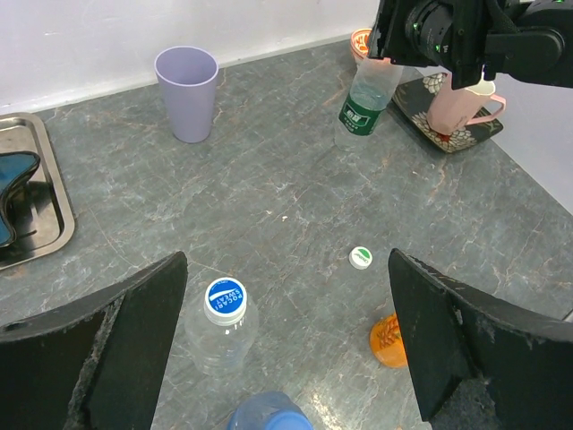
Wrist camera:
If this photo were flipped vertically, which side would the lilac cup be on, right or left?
left
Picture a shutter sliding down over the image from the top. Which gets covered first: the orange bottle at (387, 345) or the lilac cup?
the lilac cup
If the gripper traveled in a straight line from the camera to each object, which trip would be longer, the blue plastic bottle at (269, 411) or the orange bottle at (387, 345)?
the orange bottle
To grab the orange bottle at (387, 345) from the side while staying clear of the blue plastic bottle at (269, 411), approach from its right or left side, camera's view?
right
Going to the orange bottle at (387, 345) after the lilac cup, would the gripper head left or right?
right
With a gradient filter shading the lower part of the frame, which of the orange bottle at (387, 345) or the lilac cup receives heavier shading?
the orange bottle
